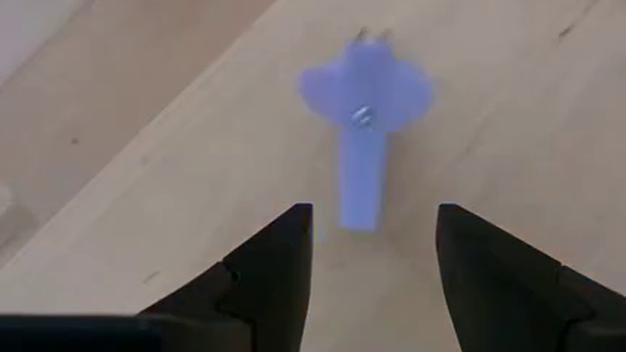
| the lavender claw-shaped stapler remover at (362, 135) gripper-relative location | left 0 centimeters, then up 1 centimeter, then forward 4 centimeters |
